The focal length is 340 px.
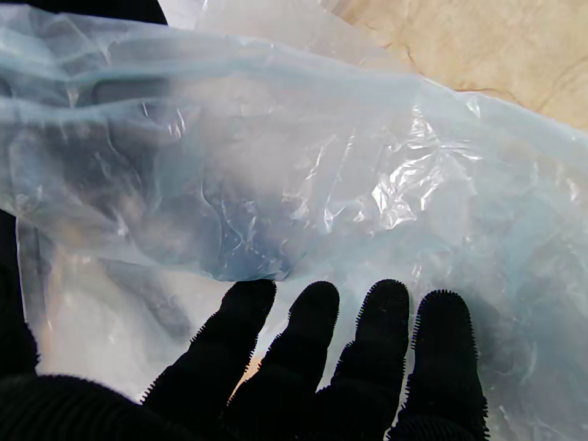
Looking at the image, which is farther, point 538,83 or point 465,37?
point 465,37

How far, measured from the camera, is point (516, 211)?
12.7 centimetres

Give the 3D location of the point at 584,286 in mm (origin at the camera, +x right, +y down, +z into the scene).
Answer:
(87, 20, 112)

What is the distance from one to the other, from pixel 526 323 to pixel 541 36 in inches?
4.35

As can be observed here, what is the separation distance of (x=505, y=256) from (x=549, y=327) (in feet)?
0.08

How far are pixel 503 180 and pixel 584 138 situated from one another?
0.080 ft

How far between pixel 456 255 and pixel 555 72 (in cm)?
7.6

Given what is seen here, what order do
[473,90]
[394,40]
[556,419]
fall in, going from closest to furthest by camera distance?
[556,419] < [473,90] < [394,40]

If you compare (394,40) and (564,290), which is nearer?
(564,290)

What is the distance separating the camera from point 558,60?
0.452 ft

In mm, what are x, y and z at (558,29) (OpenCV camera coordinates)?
(99, -72, 141)

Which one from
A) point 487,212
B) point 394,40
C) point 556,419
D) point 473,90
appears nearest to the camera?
point 556,419

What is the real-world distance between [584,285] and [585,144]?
4.5cm

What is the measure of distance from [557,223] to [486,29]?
10.0 cm

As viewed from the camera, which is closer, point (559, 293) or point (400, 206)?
point (559, 293)

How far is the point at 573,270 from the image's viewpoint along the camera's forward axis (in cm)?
11.5

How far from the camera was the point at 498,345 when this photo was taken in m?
0.12

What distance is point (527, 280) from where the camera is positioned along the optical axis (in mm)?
123

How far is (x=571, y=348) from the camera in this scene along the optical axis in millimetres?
110

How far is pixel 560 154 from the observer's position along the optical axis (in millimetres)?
123

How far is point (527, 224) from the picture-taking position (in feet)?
0.41

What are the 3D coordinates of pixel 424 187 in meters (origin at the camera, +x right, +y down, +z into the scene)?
(0.051, -0.013, 0.143)

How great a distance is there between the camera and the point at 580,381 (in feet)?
0.35
